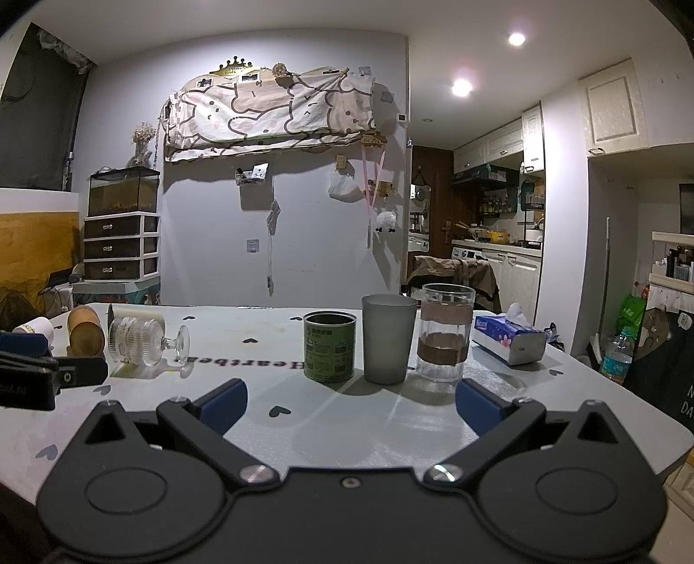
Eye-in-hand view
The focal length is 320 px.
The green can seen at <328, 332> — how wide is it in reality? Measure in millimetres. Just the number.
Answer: 66
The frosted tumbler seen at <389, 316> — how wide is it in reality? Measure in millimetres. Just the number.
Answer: 64
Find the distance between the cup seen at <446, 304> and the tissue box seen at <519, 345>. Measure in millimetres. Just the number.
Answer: 168
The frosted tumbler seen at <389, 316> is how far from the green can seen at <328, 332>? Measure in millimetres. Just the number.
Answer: 79
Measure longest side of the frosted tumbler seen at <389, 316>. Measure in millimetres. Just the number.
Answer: 123
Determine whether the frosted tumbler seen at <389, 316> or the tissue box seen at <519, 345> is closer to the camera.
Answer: frosted tumbler
